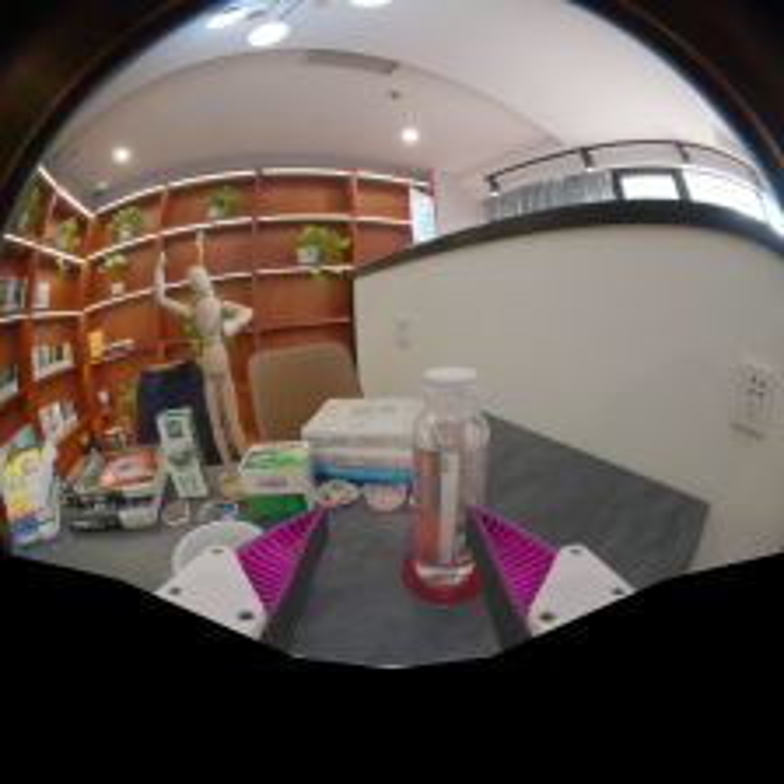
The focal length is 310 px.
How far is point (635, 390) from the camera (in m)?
0.355
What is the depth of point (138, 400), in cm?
75.7
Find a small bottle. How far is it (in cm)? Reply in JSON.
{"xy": [449, 435], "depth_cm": 20.0}
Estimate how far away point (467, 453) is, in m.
0.200
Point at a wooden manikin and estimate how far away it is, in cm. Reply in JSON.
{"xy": [218, 386], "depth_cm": 36.2}
